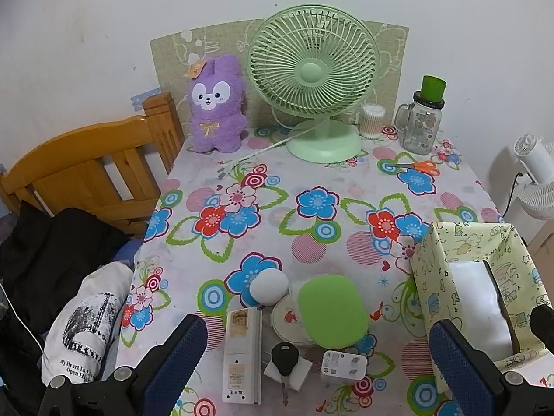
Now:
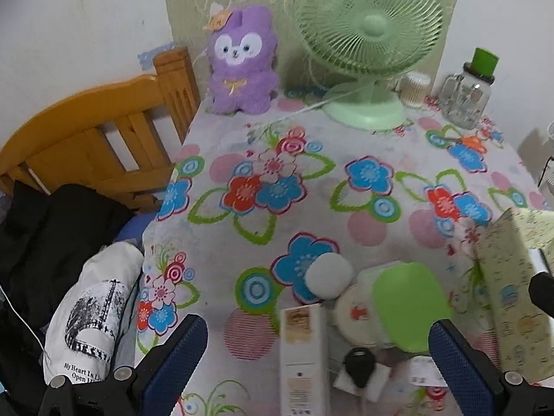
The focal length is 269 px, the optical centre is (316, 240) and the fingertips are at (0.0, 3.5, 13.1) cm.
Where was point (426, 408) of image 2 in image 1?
[351, 403]
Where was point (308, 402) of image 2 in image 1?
[241, 384]
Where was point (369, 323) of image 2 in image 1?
[298, 325]
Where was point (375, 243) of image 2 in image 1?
[313, 261]
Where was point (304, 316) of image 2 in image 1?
[244, 316]
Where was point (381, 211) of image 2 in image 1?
[322, 234]
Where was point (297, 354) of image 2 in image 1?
[236, 345]
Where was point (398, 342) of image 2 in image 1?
[316, 339]
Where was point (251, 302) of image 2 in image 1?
[208, 307]
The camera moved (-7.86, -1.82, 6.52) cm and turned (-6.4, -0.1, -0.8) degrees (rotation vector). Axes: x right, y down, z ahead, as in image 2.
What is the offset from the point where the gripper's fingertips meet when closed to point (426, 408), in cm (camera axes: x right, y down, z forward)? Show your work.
Same point in image 1: (351, 403)
Lens distortion: too large to triangulate
Estimated depth ≈ 23.2 cm
Right of the camera ≈ 11.9 cm
Down from the camera ≈ 18.2 cm
Offset = (right, down, depth) - fingertips = (11.9, 18.2, 23.2) - (0.0, 3.5, 13.1) = (11.9, 14.7, 10.1) cm
If I closed now, would that point be between the fingertips? no
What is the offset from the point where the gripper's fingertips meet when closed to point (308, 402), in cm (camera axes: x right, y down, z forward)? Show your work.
Same point in image 1: (241, 384)
Lens distortion: too large to triangulate
Estimated depth ≈ 21.5 cm
Right of the camera ≈ -0.7 cm
Down from the camera ≈ 14.9 cm
Offset = (right, down, depth) - fingertips = (-0.7, 14.9, 21.5) - (0.0, 3.5, 13.1) = (-0.7, 11.4, 8.4) cm
If I closed now, would that point be between the fingertips? no
